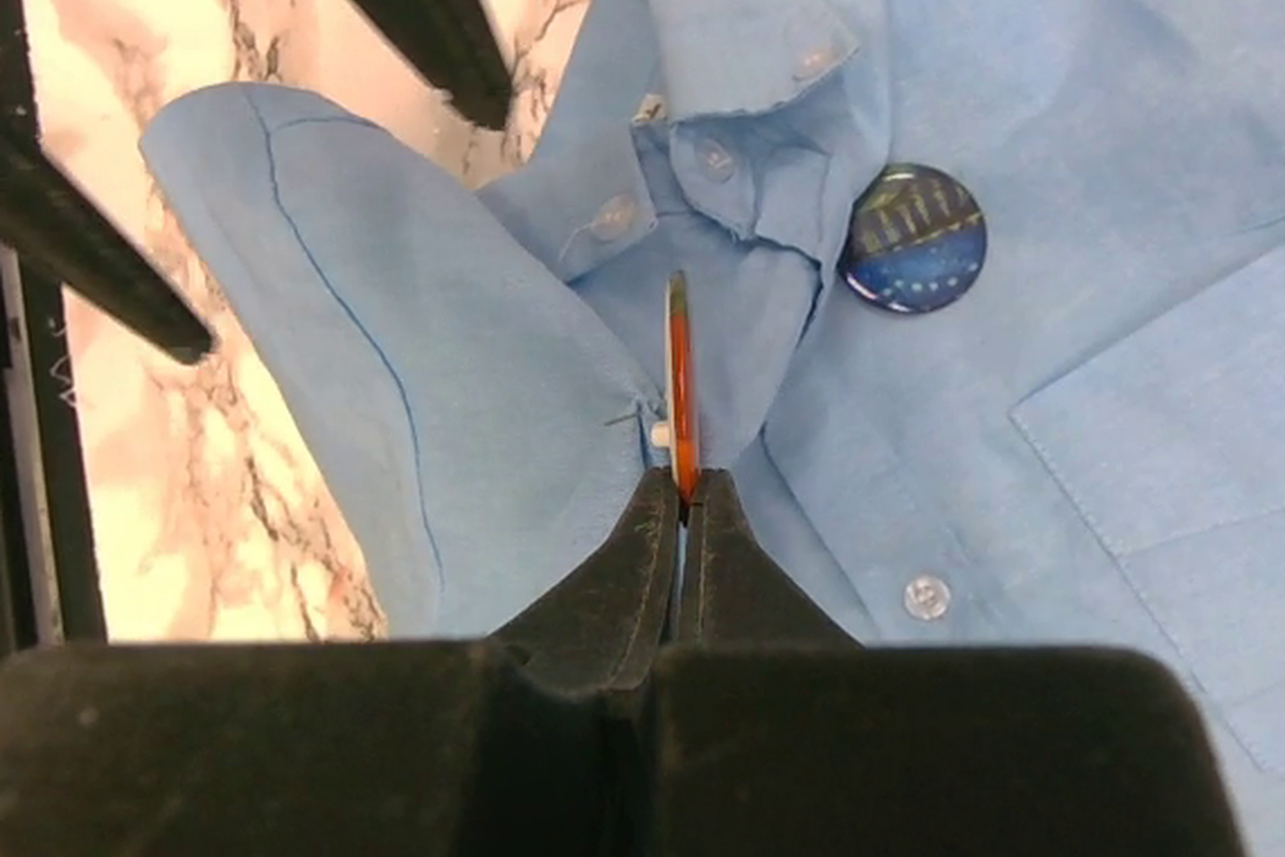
**Question:** is the small round dark blue pin thinner than 20 mm across
**Answer:** No.

**Question:** So how far away from us is the small round dark blue pin in this picture in millimetres?
**Answer:** 240 mm.

